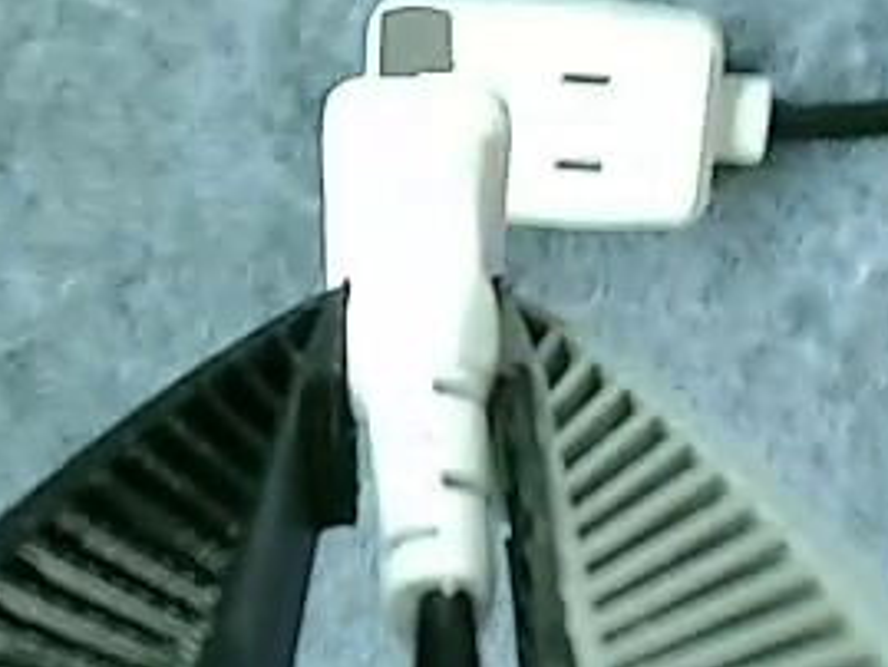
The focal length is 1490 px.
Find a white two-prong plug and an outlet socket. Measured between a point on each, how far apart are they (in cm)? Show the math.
White two-prong plug: at (410, 242), depth: about 12.4 cm
Outlet socket: at (592, 113), depth: about 20.4 cm
Offset in the image plane: about 2.5 cm
Depth offset = 20.4 - 12.4 = 8.0 cm
Total distance = sqrt(offset in the image plane^2 + depth offset^2) = sqrt(2.5^2 + 8.0^2) = 8.4 cm
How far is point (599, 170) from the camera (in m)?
0.206
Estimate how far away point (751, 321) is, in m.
0.226
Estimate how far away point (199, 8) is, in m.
0.235
